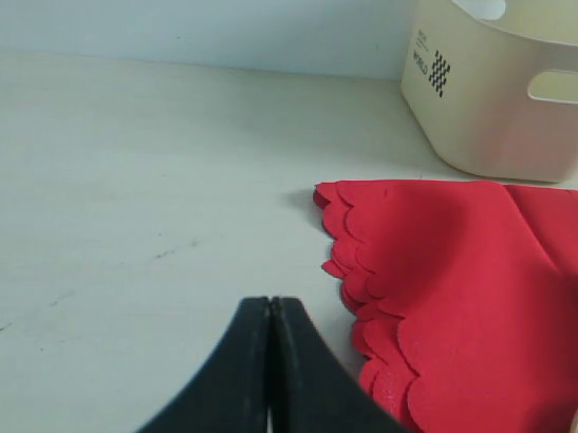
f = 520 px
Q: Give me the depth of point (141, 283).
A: 35.0 cm
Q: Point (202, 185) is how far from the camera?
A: 44.8 cm
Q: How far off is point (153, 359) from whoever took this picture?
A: 30.5 cm
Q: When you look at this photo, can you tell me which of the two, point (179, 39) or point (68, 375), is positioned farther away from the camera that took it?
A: Point (179, 39)
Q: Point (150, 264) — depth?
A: 36.5 cm
